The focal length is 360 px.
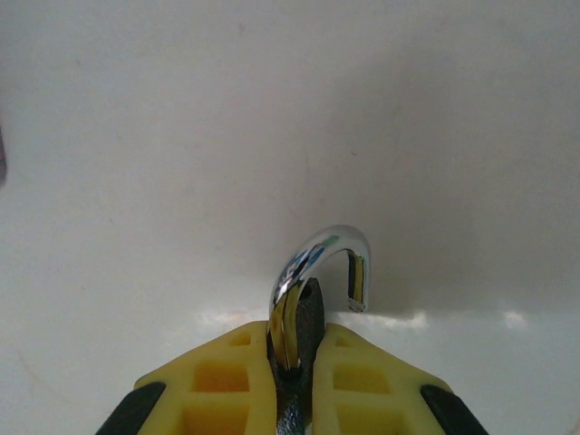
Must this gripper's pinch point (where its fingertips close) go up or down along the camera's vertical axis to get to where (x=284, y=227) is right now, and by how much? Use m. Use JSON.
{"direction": "up", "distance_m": 0.031}

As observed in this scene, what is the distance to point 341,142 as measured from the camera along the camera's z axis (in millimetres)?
93

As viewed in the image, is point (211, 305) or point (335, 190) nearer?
point (335, 190)

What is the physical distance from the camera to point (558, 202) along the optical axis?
3.31 inches

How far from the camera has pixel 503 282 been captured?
0.304 feet

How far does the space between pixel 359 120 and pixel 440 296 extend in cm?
5.3

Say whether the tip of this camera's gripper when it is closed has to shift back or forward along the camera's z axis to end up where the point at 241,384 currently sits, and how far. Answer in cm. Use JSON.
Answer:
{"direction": "back", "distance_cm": 2.0}

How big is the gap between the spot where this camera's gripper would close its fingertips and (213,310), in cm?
3.7

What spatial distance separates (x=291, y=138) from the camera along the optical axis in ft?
0.31

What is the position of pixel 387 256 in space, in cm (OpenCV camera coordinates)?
(2.7, 1.1, 9.9)

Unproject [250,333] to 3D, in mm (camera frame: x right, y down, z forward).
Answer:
(-9, 28, 87)

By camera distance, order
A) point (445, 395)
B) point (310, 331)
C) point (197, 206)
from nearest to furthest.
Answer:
point (445, 395) → point (310, 331) → point (197, 206)

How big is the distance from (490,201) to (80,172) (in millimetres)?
123

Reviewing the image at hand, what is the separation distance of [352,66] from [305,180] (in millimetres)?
31

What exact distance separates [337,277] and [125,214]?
72mm

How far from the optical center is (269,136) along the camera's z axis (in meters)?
0.10

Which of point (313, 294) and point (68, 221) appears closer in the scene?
point (313, 294)

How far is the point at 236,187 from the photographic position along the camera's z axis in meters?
0.10

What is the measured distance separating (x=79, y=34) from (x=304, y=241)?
0.09 m

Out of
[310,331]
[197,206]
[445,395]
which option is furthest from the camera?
[197,206]

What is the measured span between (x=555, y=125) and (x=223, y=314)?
0.345 ft

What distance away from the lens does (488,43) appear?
0.257 ft

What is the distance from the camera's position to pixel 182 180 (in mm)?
108

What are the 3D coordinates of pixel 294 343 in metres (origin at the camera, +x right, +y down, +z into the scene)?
(0.002, 0.028, 0.079)

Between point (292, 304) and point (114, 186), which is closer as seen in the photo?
point (292, 304)

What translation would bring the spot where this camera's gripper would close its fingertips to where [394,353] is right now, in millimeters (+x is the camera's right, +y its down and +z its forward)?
(31, 8, 13)

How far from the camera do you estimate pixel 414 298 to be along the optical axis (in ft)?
0.33
